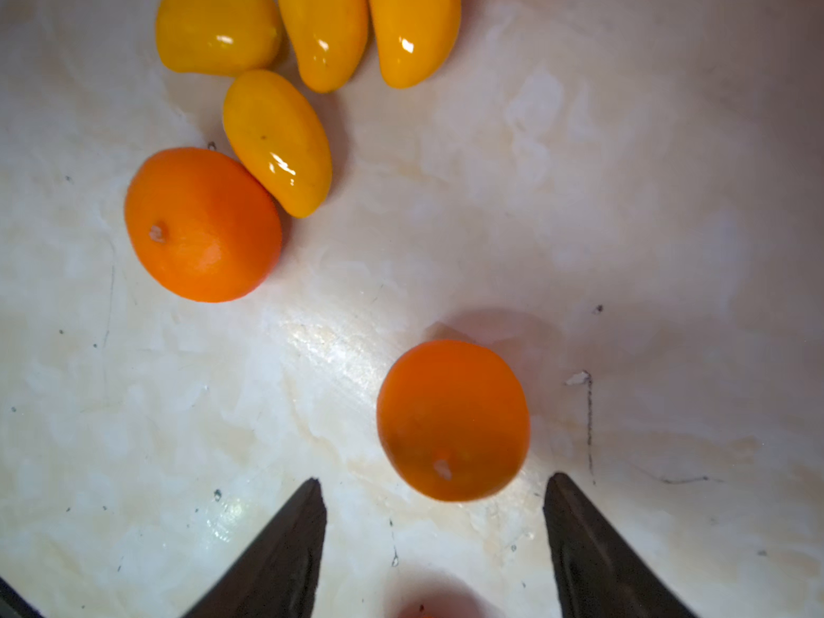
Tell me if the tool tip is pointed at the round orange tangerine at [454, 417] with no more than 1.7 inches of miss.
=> yes
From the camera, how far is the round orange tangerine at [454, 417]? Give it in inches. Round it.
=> 4
